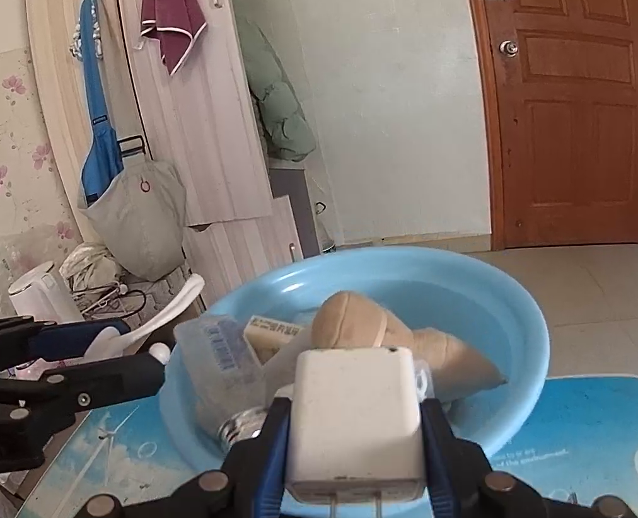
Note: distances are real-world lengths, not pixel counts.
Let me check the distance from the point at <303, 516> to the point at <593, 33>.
About 69.8 in.
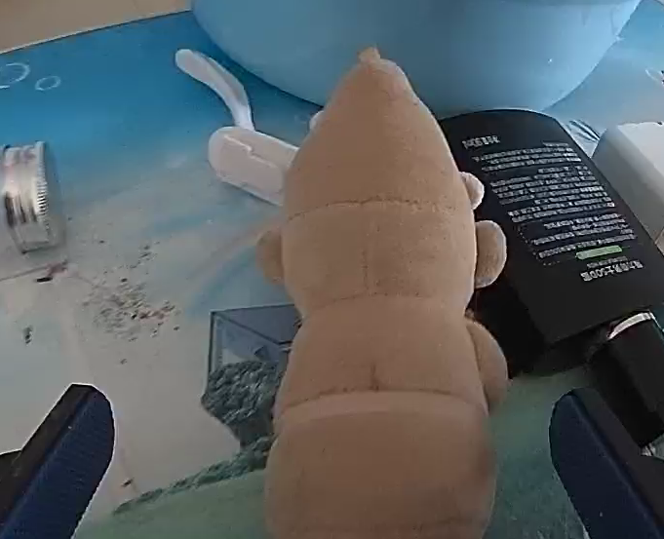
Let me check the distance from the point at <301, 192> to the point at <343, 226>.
About 0.6 in.
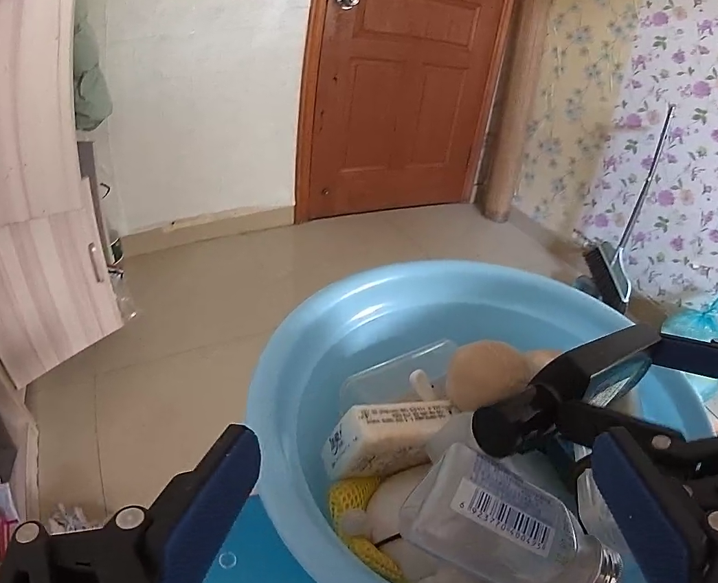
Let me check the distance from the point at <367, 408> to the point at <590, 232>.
About 63.6 in.
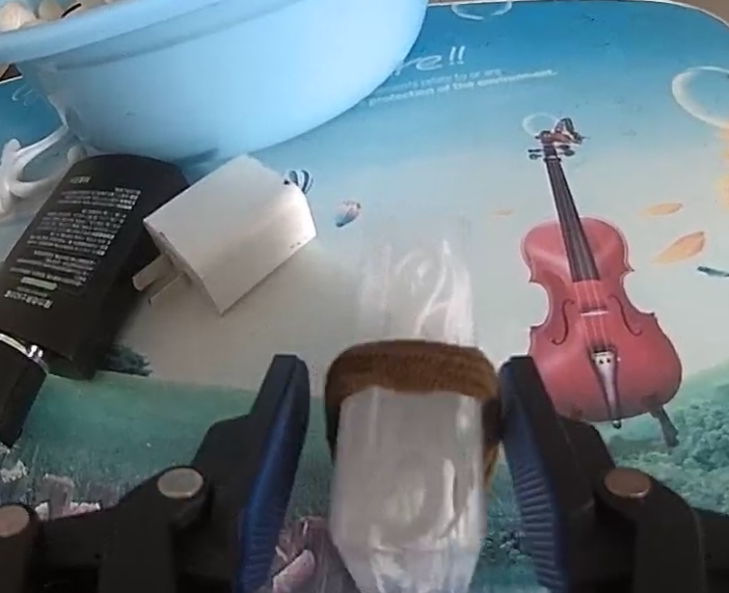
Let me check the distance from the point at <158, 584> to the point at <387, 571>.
About 2.0 in.
